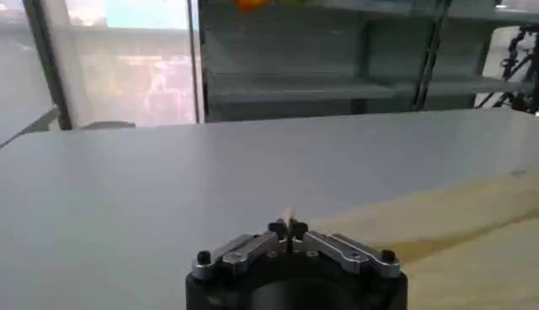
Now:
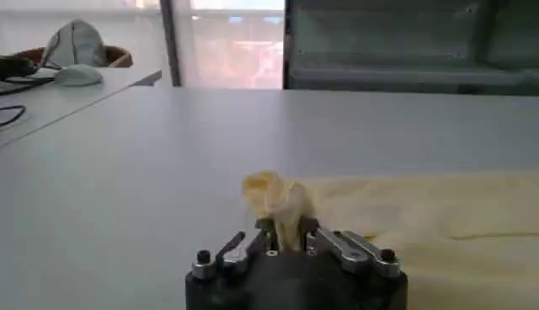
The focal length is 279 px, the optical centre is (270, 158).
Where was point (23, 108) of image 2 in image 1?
out of view
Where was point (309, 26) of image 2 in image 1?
[215, 47]
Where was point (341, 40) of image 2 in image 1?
[249, 60]
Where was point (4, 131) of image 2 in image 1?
out of view
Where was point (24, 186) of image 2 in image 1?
out of view
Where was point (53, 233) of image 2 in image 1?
out of view
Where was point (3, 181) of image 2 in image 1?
out of view
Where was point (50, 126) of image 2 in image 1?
out of view
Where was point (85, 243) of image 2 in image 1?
out of view
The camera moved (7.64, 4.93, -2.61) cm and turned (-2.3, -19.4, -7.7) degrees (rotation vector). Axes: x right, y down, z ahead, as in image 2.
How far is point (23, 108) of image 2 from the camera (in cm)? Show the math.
Same point in image 1: out of view, so can't triangulate
Estimated depth ≈ 42.5 cm
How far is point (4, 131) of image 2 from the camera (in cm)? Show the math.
Same point in image 1: out of view, so can't triangulate
Estimated depth ≈ 35.6 cm
